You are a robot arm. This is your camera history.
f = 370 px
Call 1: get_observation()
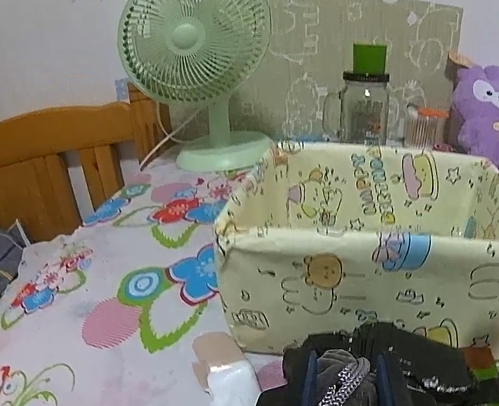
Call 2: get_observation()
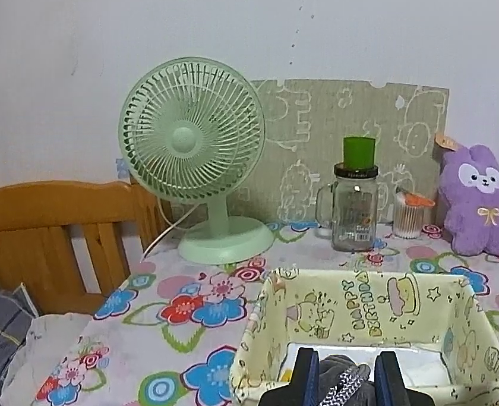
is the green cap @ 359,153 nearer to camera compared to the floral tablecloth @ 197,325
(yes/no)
no
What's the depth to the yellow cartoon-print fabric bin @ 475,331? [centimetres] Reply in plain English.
The distance from the camera to the yellow cartoon-print fabric bin @ 475,331 comes out to 24 cm.
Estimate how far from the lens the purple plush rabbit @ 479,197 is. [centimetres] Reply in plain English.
From the lens, the purple plush rabbit @ 479,197 is about 53 cm away.
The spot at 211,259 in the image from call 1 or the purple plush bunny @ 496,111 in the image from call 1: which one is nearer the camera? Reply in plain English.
Checking the spot at 211,259 in the image from call 1 against the purple plush bunny @ 496,111 in the image from call 1, the one with less depth is the spot at 211,259 in the image from call 1.
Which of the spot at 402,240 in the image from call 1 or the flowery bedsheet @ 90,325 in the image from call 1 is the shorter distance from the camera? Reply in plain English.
Looking at the spot at 402,240 in the image from call 1 and the flowery bedsheet @ 90,325 in the image from call 1, the camera sits closer to the spot at 402,240 in the image from call 1.
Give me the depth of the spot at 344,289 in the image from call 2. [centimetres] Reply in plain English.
Relative to the camera, the spot at 344,289 in the image from call 2 sits at a depth of 33 cm.
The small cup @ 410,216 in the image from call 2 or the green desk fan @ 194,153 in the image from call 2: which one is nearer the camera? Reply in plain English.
Of the small cup @ 410,216 in the image from call 2 and the green desk fan @ 194,153 in the image from call 2, the camera is closer to the green desk fan.
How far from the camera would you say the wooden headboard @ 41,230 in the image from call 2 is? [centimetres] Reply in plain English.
The wooden headboard @ 41,230 in the image from call 2 lies at roughly 83 cm from the camera.
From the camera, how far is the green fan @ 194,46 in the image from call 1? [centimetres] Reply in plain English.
The scene depth at the green fan @ 194,46 in the image from call 1 is 45 cm.
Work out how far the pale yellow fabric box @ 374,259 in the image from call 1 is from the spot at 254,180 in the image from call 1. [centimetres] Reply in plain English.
The estimated distance from the spot at 254,180 in the image from call 1 to the pale yellow fabric box @ 374,259 in the image from call 1 is 11 cm.
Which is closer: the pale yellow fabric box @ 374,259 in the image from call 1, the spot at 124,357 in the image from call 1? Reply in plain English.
From the camera's viewpoint, the closer of the pale yellow fabric box @ 374,259 in the image from call 1 and the spot at 124,357 in the image from call 1 is the pale yellow fabric box @ 374,259 in the image from call 1.
